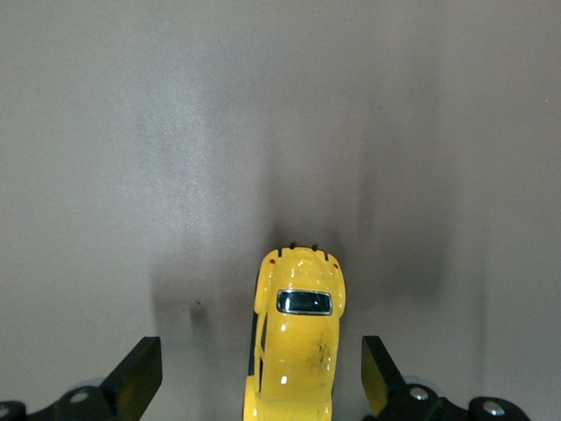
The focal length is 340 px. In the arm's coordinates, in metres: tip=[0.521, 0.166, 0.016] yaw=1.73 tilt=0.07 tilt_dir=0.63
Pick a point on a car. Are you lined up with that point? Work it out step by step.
Car: pixel (299, 350)
Going straight down, the gripper lands at: (261, 342)
Error right in the image ~ 0.017 m
Error up in the image ~ 0.005 m, after correcting for the viewing angle (in raw pixels, the point is below the landing spot)
Image right, in the arm's axes = (cos(yaw), sin(yaw)) = (cos(1.73), sin(1.73)) = (-0.159, 0.987)
Image up, in the arm's axes = (-sin(yaw), cos(yaw)) = (-0.987, -0.159)
Move = error right * image right + error up * image up = 0.017 * (-0.159, 0.987) + 0.005 * (-0.987, -0.159) = (-0.008, 0.016) m
Goal = tip + move = (0.521, 0.166) + (-0.008, 0.016) = (0.513, 0.182) m
Length of the move = sqrt((-0.008)**2 + 0.016**2) = 0.018 m
Lined up (within 0.02 m)? 0.018 < 0.02, so yes
